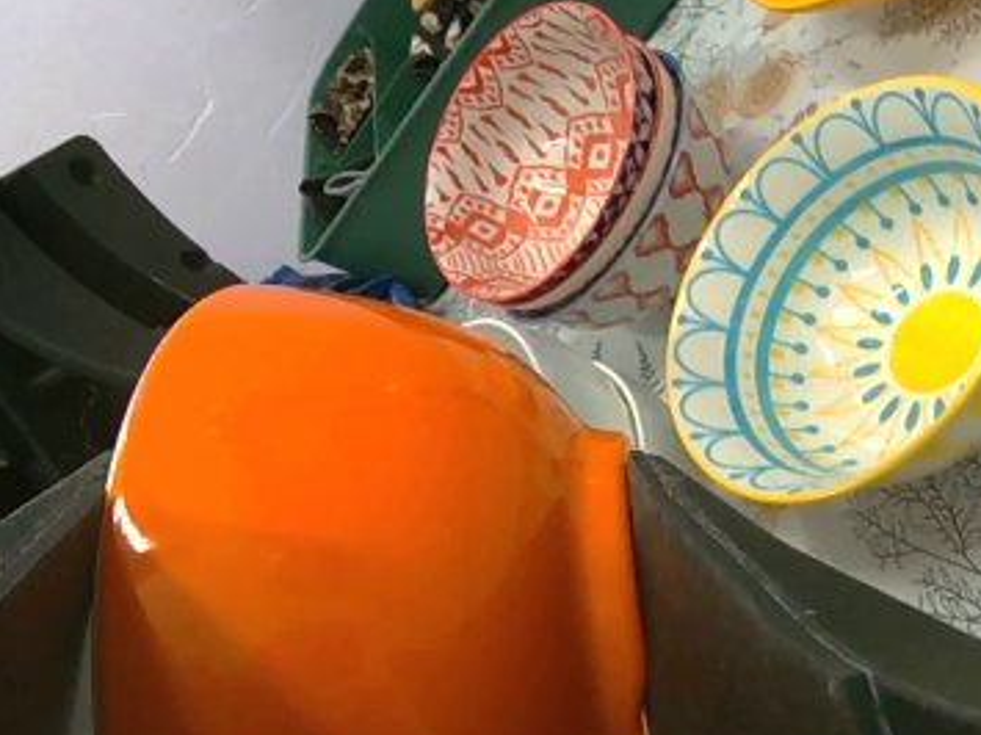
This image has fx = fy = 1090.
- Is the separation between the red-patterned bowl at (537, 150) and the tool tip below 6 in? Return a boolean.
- false
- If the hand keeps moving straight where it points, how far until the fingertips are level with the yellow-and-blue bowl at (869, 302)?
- 142 mm
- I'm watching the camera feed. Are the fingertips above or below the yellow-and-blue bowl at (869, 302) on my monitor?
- below
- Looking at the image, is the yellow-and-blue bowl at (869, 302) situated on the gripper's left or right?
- right
